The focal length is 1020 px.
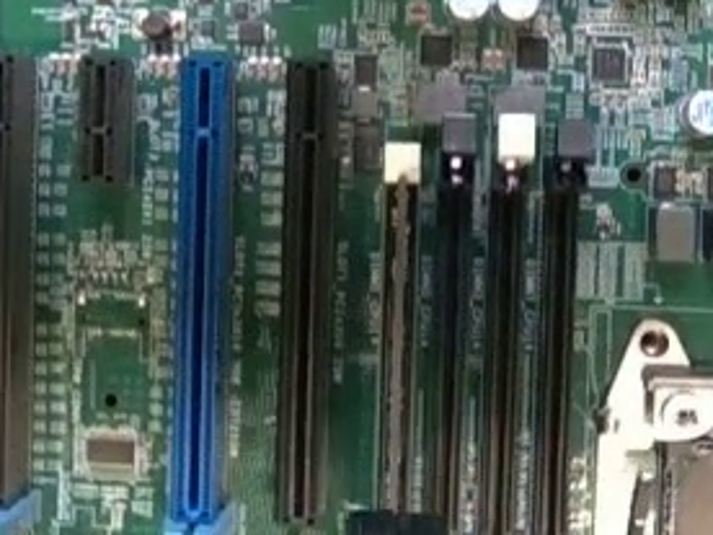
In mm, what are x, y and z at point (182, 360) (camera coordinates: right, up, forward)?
(-34, -18, 199)

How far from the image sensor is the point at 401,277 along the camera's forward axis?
0.18m

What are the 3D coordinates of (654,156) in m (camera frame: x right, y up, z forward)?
(0.058, 0.022, 0.200)

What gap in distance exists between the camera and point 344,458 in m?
0.21

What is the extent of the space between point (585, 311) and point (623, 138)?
1.37 inches

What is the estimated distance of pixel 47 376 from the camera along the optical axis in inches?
8.29

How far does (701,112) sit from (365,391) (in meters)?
0.08

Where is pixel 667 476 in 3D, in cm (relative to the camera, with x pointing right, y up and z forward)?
(6.0, -4.0, 20.5)

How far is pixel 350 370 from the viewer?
0.21 metres

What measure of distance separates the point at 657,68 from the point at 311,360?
88mm

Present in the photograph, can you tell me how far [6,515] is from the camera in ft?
0.66

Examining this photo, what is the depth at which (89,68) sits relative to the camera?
19.3 centimetres

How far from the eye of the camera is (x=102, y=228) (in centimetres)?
20.7

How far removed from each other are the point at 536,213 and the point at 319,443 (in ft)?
0.20

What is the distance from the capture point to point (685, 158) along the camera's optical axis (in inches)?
7.86

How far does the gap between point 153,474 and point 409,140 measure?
8.6 centimetres

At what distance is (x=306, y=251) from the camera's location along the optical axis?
0.20 meters

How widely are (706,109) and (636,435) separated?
0.06 m
